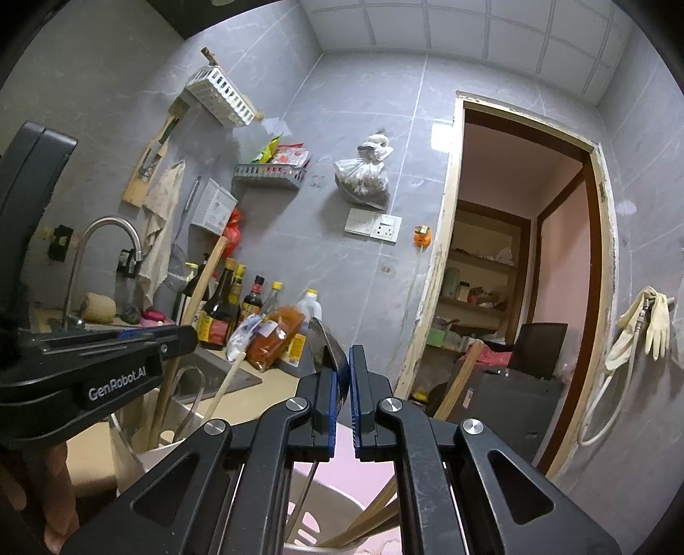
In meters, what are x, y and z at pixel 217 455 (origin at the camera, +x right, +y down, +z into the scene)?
(-0.032, 0.045, 0.053)

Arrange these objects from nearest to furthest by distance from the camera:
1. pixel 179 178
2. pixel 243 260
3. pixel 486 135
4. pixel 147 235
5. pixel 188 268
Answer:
pixel 147 235
pixel 179 178
pixel 188 268
pixel 243 260
pixel 486 135

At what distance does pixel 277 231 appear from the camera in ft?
2.99

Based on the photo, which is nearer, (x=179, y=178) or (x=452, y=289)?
(x=179, y=178)

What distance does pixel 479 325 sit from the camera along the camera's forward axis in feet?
6.11

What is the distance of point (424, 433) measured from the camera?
0.211ft

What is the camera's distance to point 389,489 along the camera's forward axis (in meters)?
0.09

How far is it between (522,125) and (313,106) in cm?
95.8

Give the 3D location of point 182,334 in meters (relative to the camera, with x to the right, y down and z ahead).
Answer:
(-0.099, 0.031, 0.143)

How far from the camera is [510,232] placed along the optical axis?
1.91 m

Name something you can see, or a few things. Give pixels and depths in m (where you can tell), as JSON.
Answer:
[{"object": "utensil holder", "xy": [338, 504], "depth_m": 0.108}, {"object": "metal spoon", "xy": [325, 342]}]

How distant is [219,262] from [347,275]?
47.7 centimetres

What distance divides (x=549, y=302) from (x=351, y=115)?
159.2 cm

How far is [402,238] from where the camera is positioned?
2.620ft

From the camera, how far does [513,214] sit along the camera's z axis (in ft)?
5.99

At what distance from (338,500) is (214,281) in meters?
0.84

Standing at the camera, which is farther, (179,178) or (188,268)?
(188,268)

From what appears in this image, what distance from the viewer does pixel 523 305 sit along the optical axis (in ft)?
5.49
